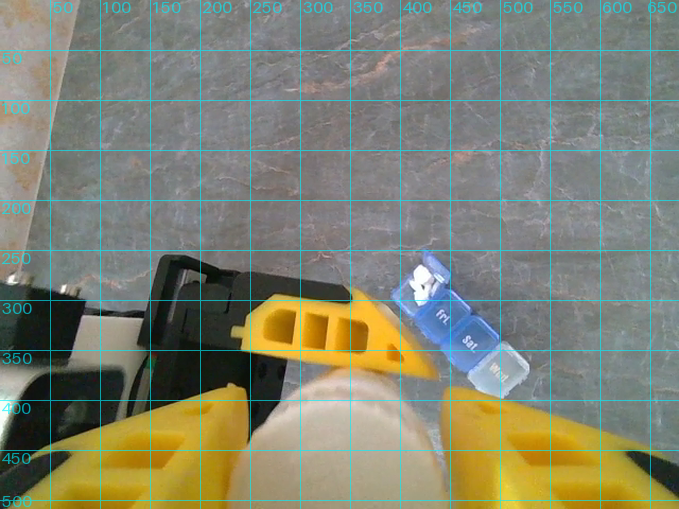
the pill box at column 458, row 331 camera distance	318 mm
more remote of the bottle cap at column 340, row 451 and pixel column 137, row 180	pixel column 137, row 180
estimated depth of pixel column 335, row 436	74 mm
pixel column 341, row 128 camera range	387 mm
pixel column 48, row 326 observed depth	98 mm
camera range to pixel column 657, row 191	288 mm
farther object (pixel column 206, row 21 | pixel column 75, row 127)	pixel column 75, row 127
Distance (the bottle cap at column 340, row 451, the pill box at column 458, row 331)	261 mm
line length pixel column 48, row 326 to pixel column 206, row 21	456 mm
